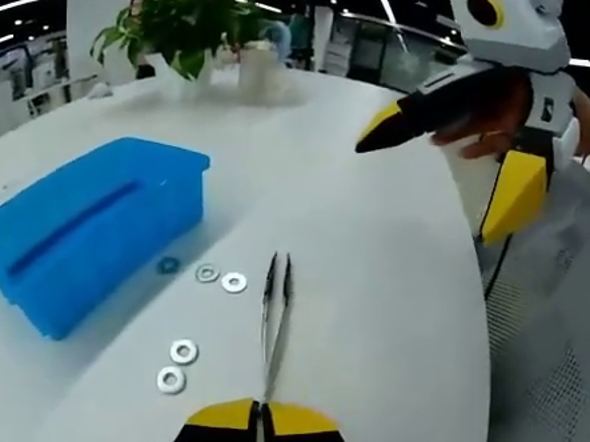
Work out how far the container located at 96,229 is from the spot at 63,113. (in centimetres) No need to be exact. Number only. 76
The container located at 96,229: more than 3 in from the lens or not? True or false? true
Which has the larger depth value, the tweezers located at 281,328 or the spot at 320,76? spot at 320,76
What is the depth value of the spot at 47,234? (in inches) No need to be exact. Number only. 7
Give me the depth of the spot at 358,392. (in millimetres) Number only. 129
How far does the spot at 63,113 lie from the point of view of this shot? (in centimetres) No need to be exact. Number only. 56
